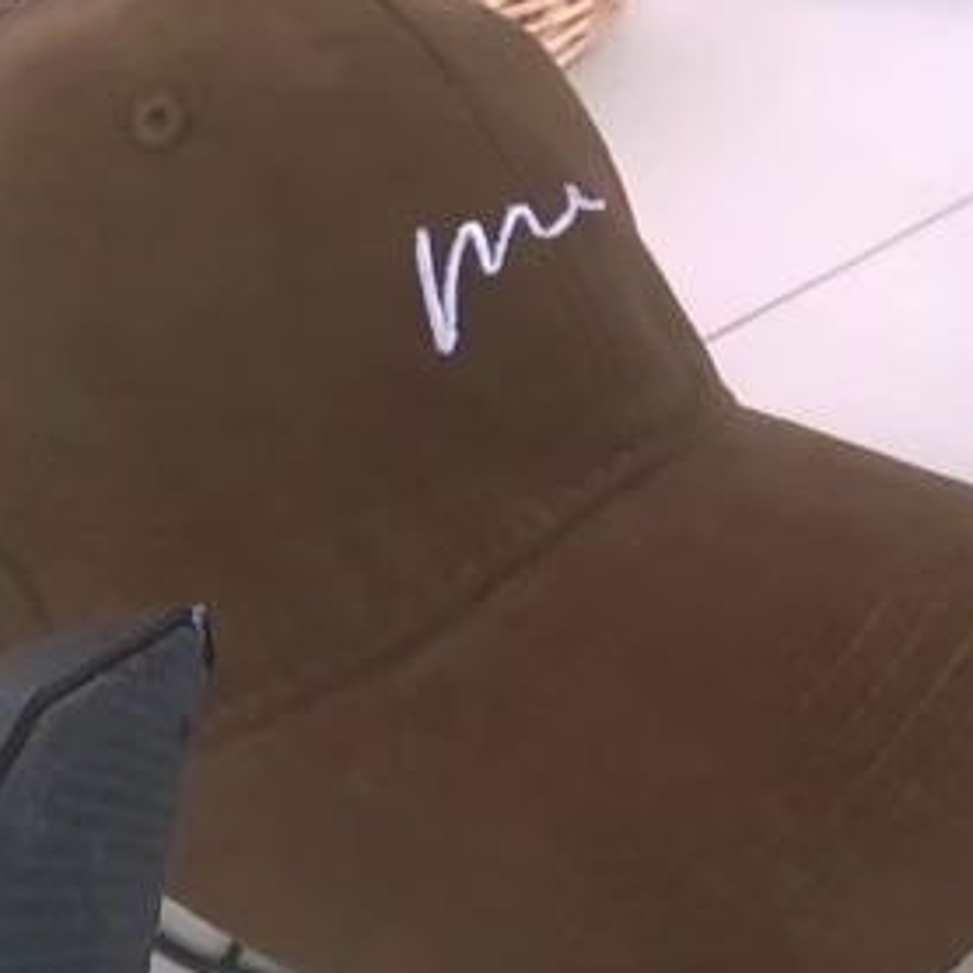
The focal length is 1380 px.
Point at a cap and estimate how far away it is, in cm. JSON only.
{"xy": [645, 722], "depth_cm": 18.4}
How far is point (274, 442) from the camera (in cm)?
18.8
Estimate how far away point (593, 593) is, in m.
0.194
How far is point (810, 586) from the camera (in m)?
0.196
